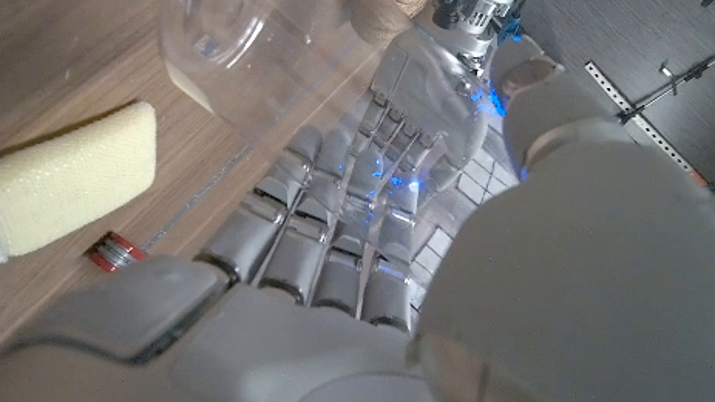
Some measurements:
The surface at (669, 30) vs the yellow sponge @ (60, 180): how much deeper into the scene is the first?
136.8 cm.
The surface at (629, 51) vs the surface at (17, 121): how much deeper into the scene is the first?
152.7 cm.
The surface at (241, 192) vs the surface at (144, 8): how much deeper into the scene is the first?
35.1 cm.
Compute the depth of the surface at (34, 265) in camera coordinates.
25.7 cm.
